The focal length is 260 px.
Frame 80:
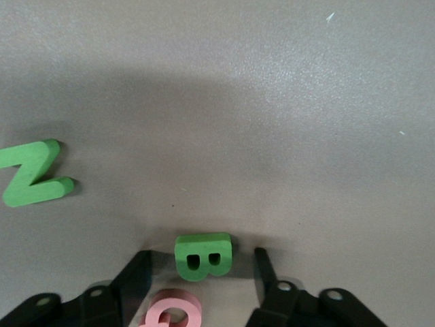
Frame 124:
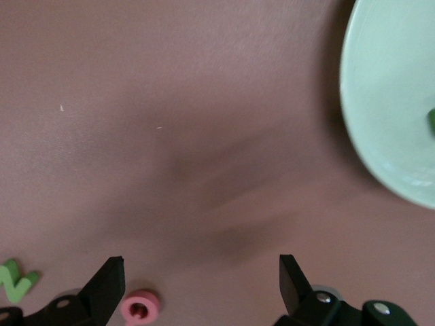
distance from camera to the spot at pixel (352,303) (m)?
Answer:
0.233 m
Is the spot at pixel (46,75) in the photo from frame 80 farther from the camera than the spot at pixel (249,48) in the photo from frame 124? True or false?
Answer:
false
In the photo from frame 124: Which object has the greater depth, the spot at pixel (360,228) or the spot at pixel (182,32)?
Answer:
the spot at pixel (360,228)
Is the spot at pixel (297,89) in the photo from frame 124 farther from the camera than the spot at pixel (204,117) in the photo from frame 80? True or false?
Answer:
true
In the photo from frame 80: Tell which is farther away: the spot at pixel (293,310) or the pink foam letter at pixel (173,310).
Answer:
the pink foam letter at pixel (173,310)
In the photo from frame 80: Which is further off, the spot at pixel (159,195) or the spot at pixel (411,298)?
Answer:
the spot at pixel (411,298)
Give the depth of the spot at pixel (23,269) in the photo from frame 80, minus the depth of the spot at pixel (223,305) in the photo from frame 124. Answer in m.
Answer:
-0.086 m
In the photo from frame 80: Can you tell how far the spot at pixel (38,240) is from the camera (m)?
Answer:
0.145 m
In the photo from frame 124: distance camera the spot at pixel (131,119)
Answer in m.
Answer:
0.185 m
